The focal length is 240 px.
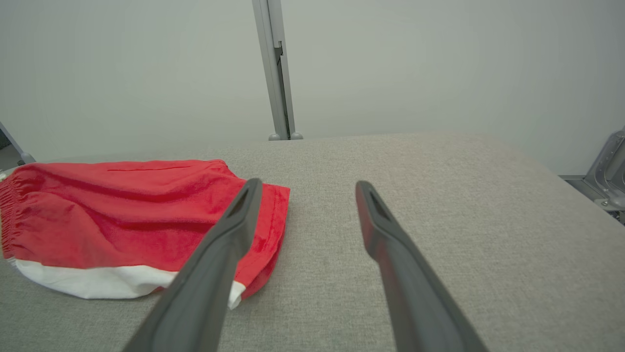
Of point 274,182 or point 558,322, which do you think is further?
point 274,182

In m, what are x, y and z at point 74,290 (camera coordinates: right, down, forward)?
(-0.216, 0.108, 0.206)

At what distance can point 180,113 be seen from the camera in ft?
2.391

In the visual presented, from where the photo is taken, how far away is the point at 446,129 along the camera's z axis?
0.714m

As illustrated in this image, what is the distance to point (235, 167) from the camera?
37.0cm

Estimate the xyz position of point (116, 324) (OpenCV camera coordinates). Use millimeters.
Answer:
(-160, 125, 187)

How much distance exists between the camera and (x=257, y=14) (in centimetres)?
58.1

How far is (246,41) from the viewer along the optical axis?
61.4 cm

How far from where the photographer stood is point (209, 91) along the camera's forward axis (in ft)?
2.262

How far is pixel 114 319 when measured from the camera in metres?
0.191

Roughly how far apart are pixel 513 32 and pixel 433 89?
0.713ft

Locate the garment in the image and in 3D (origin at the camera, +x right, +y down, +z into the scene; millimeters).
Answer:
(122, 214), at (-180, 40, 222)

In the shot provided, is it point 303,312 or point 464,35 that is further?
point 464,35

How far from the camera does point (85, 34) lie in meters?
0.614

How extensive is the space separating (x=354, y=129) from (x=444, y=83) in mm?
269

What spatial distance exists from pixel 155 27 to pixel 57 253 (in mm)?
621

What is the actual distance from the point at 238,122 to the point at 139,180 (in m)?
0.513

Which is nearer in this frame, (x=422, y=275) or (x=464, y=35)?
(x=422, y=275)
